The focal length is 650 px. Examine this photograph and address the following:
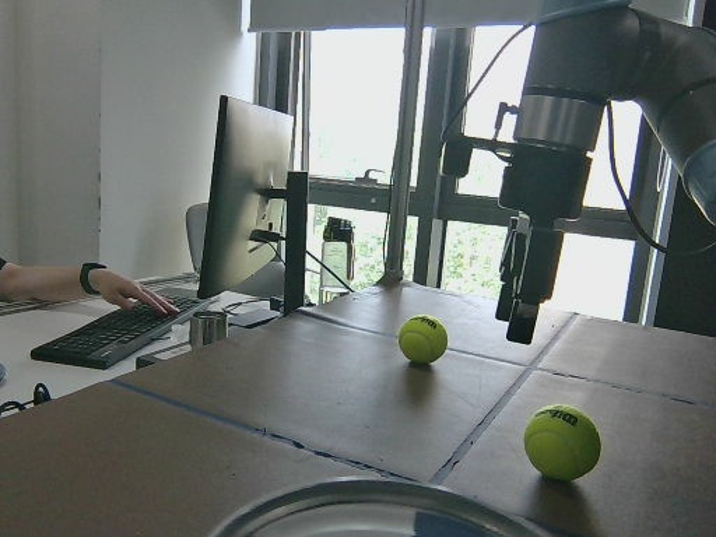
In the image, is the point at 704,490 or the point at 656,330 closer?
the point at 704,490

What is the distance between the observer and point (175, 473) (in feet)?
1.81

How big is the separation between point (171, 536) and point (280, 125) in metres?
0.95

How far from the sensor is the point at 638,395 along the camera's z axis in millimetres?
846

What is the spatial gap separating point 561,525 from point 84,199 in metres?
2.11

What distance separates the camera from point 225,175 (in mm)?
1017

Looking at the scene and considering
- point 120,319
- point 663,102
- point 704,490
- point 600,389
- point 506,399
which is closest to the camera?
point 663,102

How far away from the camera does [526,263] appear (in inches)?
22.42

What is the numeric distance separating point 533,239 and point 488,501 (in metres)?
0.23

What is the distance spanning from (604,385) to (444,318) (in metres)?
0.34

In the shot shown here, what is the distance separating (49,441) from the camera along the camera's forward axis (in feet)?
1.93

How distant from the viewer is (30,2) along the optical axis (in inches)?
86.72

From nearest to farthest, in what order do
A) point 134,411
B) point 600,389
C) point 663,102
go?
point 663,102 → point 134,411 → point 600,389

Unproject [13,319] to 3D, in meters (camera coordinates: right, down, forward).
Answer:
(-0.689, 0.102, 1.278)

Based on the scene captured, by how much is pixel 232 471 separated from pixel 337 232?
0.88 metres

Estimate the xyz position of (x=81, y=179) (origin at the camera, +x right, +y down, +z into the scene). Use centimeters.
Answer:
(-96.5, -31.1, 224.7)

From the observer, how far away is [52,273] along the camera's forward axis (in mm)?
1435

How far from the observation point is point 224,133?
0.99 metres

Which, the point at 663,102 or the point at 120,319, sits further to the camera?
the point at 120,319

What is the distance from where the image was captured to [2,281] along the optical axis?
1412 mm

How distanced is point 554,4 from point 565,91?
73mm

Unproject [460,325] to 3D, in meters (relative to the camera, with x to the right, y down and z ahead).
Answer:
(0.175, 0.097, 1.114)
